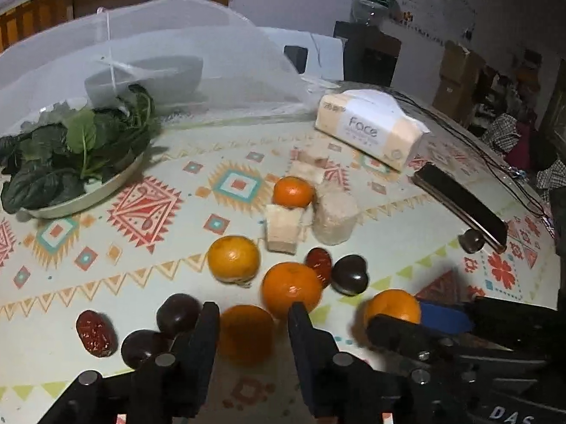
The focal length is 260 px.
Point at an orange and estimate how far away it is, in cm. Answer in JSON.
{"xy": [288, 282], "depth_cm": 14.8}
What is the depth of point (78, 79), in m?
0.310
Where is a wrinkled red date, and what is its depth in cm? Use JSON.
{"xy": [96, 334], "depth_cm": 12.9}
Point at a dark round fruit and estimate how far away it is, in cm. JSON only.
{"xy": [348, 276], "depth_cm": 16.6}
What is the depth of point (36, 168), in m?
0.171
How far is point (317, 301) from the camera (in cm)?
15.4
